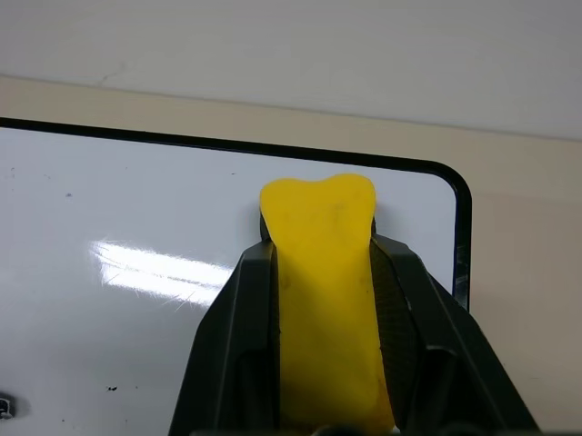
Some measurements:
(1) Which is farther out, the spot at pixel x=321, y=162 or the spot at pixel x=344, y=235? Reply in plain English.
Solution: The spot at pixel x=321, y=162 sits farther back.
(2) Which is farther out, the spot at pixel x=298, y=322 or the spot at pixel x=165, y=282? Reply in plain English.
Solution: The spot at pixel x=165, y=282 sits farther back.
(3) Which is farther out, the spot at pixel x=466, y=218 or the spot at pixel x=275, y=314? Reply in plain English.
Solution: The spot at pixel x=466, y=218 sits farther back.
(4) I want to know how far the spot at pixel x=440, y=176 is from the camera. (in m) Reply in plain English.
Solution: I'd say 0.120 m.
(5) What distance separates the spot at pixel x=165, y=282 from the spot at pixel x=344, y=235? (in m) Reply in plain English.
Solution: About 0.057 m, straight-line.
